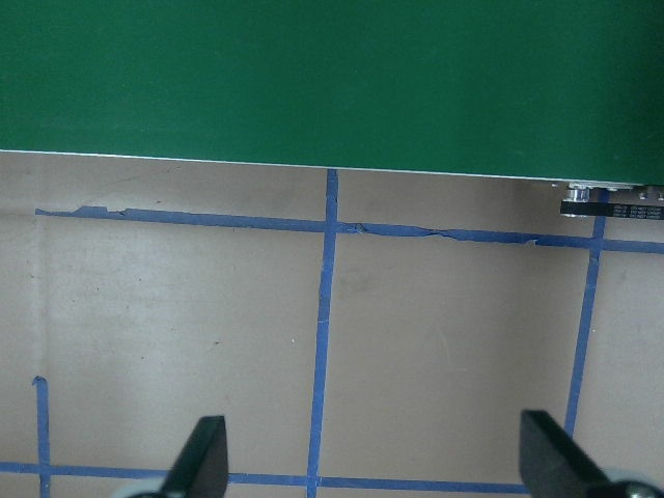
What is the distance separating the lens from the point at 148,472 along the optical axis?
45.0 cm

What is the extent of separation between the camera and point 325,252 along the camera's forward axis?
1.393 ft

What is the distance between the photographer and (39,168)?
1.328 ft

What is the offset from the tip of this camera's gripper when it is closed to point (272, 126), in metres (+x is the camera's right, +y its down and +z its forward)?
(-0.055, -0.144, 0.177)

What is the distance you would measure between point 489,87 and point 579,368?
10.94 inches

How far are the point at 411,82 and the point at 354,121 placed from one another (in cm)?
4.8

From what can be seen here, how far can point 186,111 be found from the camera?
335 millimetres

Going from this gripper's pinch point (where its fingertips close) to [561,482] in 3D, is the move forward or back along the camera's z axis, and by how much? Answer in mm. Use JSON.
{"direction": "back", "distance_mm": 42}

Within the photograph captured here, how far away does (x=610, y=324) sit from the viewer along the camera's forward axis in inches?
17.47

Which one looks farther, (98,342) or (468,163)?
(98,342)

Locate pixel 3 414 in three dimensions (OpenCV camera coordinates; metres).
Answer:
(-0.300, 0.150, 0.435)

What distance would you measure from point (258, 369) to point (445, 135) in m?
0.259

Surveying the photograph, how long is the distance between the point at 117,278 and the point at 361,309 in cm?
21.6

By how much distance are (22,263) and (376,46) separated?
0.345m

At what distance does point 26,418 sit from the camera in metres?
0.437

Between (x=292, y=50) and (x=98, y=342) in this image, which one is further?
(x=98, y=342)

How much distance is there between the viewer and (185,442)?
446mm

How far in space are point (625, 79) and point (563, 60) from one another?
1.85 inches

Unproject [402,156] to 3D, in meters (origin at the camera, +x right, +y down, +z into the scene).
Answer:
(0.048, -0.066, 0.343)

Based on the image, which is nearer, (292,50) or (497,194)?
(292,50)

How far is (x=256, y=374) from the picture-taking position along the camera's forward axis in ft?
1.441

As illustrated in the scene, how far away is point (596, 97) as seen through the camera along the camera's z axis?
0.343m

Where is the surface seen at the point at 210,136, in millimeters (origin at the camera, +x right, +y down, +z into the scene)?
(-87, -79, 337)

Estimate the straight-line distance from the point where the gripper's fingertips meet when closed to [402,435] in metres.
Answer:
0.320

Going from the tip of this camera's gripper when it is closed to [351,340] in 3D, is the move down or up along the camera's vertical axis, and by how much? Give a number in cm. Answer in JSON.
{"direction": "down", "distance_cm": 2.6}
